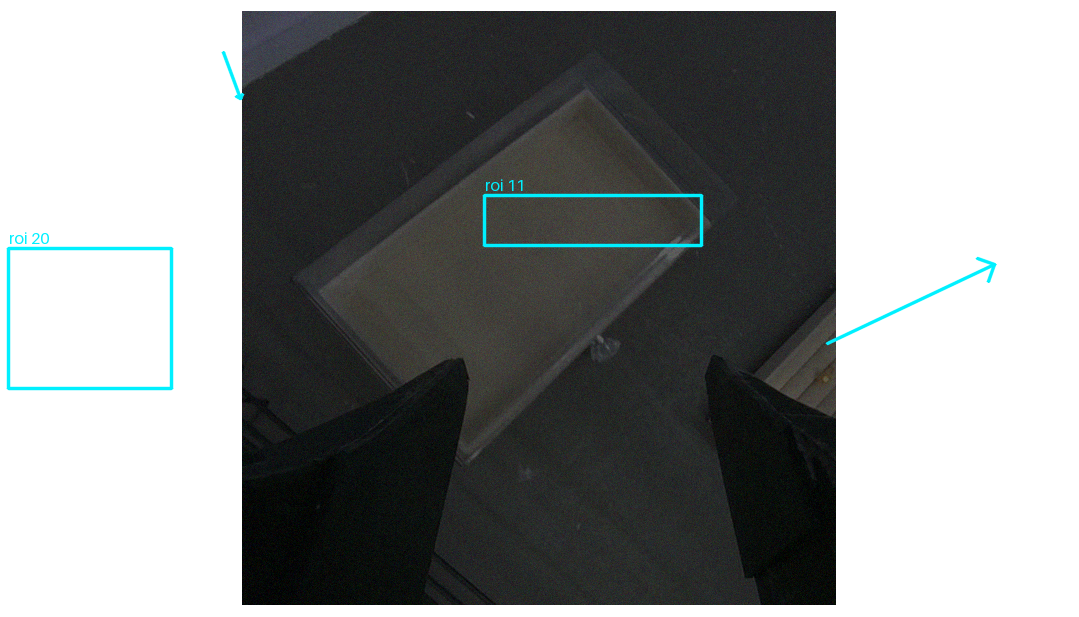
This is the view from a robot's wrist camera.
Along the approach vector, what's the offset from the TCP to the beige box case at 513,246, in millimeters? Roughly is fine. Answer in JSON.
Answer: {"estimate_mm": 169}
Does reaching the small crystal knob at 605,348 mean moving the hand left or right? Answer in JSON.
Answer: {"estimate": "right"}
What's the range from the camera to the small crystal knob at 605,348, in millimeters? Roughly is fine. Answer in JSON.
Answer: {"estimate_mm": 327}
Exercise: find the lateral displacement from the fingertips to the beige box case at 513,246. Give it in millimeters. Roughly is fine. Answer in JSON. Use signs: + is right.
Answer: {"right_mm": -50}
